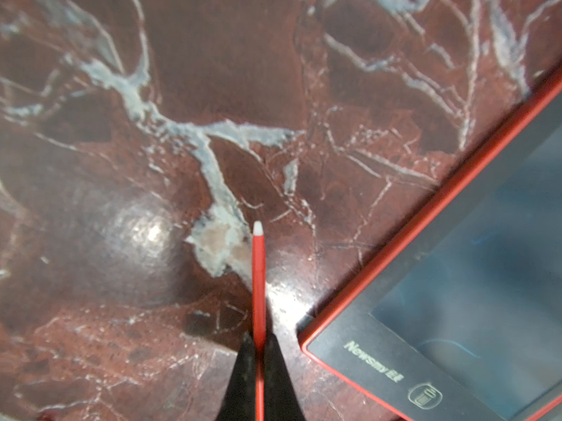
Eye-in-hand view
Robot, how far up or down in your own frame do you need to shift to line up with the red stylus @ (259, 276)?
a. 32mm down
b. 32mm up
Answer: b
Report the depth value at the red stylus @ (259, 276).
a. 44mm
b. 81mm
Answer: b
